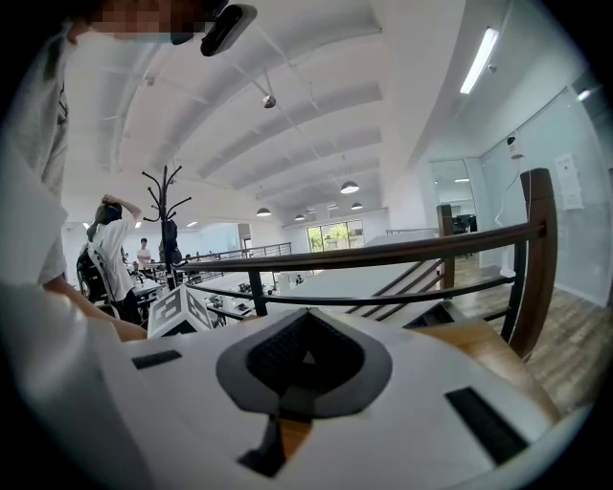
(1) between the surface at x=319, y=242 and the surface at x=313, y=294 which is further from camera
Solution: the surface at x=319, y=242
(2) What's the camera depth reading for the surface at x=188, y=207?
Solution: 3.98 meters
(3) Can you tell if the surface at x=184, y=206 is more than 9 meters away from the camera? (Y/N)
Solution: N
